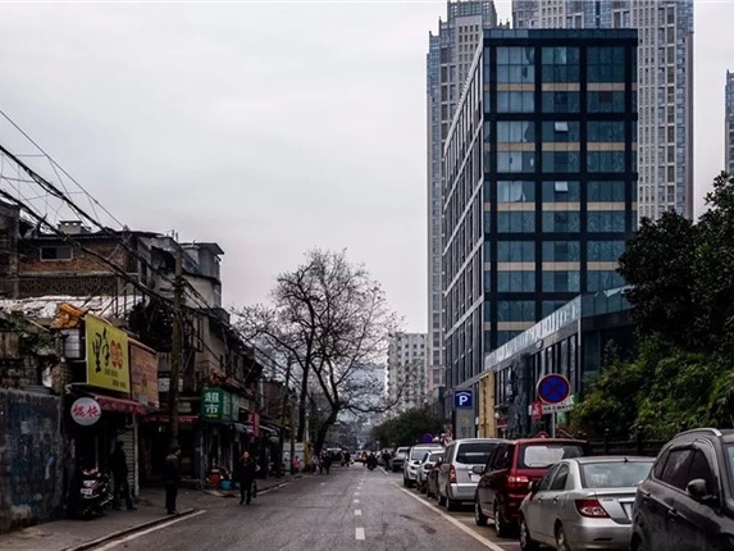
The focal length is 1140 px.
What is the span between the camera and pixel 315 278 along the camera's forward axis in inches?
2650

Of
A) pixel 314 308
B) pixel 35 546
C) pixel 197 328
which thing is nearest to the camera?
pixel 35 546

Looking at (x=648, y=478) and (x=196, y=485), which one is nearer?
(x=648, y=478)

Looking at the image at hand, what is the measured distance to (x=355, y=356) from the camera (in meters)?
67.2

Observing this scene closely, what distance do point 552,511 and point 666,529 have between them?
5016 millimetres

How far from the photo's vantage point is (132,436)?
3348cm

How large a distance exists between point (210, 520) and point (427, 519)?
15.7ft

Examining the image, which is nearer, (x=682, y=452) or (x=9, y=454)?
(x=682, y=452)

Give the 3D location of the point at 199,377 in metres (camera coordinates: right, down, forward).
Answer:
(-7.20, 4.37, 48.98)

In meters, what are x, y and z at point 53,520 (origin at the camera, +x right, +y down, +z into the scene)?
(-6.35, 4.96, 23.09)

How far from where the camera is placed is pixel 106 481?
2575cm

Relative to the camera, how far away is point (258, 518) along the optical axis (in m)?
25.5

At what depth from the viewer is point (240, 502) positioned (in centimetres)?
3340

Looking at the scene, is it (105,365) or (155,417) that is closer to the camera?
(105,365)

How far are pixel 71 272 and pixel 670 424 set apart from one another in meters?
30.4

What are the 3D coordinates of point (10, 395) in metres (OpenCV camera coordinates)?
(-6.63, 2.23, 21.25)

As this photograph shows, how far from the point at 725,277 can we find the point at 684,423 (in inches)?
128

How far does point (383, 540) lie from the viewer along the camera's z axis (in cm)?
1917

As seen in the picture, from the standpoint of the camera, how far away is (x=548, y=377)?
23.8m

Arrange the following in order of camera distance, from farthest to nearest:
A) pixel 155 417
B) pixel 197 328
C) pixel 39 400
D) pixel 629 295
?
pixel 197 328
pixel 155 417
pixel 629 295
pixel 39 400

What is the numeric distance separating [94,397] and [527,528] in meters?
12.1

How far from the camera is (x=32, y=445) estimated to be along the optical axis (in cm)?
2243

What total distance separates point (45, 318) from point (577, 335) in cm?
3260
